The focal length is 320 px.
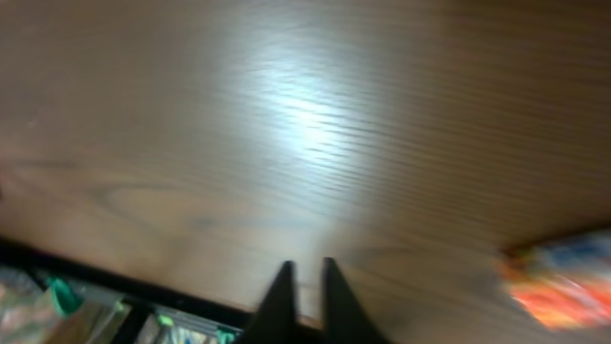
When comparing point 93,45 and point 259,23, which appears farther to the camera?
point 93,45

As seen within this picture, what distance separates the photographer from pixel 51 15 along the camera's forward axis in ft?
0.56

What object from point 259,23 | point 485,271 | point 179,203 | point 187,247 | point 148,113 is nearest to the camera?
point 259,23

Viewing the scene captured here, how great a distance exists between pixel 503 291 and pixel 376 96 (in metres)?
0.19

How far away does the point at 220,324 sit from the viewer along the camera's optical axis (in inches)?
15.09

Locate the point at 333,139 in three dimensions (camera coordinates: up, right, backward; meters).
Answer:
(0.019, 0.016, -0.184)

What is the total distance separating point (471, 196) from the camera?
7.40 inches

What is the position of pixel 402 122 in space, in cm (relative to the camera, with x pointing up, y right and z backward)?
(2.6, 5.1, -16.6)

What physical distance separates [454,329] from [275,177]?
23.0 cm

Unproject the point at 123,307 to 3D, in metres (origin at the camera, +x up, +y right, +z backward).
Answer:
(-0.182, -0.244, -0.417)

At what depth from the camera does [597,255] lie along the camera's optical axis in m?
0.17

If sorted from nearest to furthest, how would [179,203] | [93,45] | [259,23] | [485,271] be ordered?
[259,23], [93,45], [485,271], [179,203]

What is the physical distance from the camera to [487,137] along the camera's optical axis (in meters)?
0.16

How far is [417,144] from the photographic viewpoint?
17.3cm

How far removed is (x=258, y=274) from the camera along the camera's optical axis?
0.31 metres

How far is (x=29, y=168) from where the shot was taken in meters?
0.28

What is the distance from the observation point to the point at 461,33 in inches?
5.22

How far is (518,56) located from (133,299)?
0.46m

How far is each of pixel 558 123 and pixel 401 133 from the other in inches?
2.82

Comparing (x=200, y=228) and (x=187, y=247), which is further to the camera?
(x=187, y=247)

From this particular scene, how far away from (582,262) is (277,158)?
0.19 metres

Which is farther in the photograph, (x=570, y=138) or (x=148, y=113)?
(x=148, y=113)

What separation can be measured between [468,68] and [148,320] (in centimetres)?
45.8
